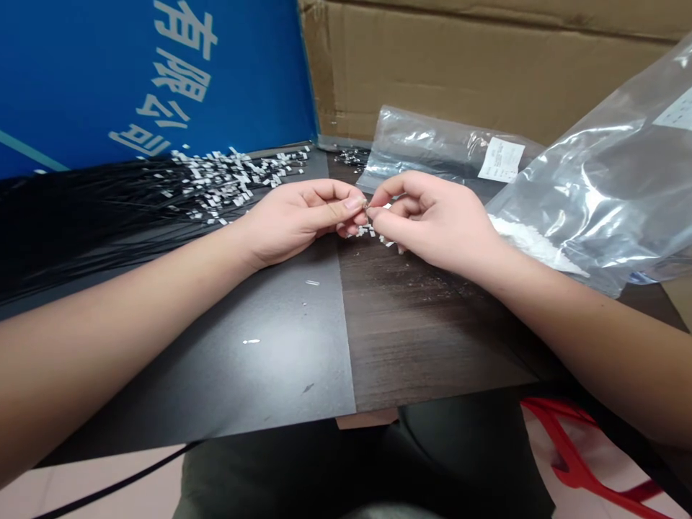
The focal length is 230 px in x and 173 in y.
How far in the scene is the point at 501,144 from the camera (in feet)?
0.921

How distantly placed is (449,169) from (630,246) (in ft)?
0.760

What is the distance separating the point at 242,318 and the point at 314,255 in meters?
0.108

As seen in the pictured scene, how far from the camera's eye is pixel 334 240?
28.3cm

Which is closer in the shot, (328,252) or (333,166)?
(328,252)

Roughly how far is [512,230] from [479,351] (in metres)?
0.181

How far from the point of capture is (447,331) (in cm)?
21.3

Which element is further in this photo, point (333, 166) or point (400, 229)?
point (333, 166)

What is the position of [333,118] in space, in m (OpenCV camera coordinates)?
(-0.016, -0.254, 0.323)

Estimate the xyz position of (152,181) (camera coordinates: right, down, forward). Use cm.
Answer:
(-22.3, -12.0, 30.7)

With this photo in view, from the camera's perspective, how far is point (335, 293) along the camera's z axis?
0.797ft

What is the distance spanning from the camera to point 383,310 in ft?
0.751

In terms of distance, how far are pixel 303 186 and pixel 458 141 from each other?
0.754 feet

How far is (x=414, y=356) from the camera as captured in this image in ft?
0.668

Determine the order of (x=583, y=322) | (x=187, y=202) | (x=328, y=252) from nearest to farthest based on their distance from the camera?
(x=583, y=322) → (x=328, y=252) → (x=187, y=202)

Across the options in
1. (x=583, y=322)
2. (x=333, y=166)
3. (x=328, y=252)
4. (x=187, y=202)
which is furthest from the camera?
(x=333, y=166)

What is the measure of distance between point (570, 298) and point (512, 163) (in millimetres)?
253

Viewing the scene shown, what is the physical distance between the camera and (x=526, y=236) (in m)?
0.240

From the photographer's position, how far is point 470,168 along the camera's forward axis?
292 mm

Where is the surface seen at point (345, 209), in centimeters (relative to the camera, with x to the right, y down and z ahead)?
(0.0, -6.0, 21.3)

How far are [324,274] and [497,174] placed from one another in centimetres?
28.5

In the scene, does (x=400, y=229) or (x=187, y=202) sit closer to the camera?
(x=400, y=229)

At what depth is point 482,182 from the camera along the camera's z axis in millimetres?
294
